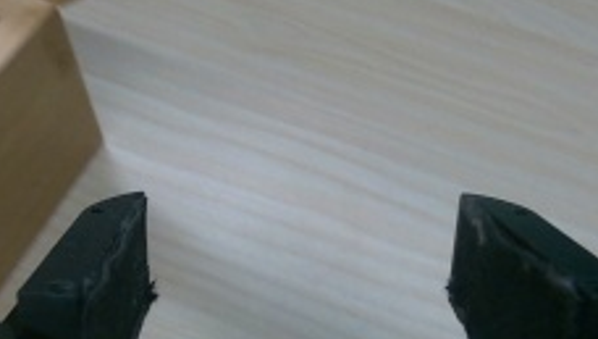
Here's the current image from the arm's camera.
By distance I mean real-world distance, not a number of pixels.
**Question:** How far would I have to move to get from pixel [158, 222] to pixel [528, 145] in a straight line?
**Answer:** 15.9 centimeters.

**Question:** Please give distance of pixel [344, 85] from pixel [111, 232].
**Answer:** 19.4 centimeters.

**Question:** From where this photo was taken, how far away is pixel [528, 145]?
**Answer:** 25.4 centimeters.

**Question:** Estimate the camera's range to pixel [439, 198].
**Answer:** 23.4 centimeters.

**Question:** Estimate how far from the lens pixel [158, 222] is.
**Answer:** 21.7 centimeters.

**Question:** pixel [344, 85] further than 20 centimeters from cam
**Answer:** Yes.

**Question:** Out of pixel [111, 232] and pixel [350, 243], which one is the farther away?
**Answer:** Pixel [350, 243].

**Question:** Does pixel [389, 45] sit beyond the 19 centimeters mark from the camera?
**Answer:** Yes.

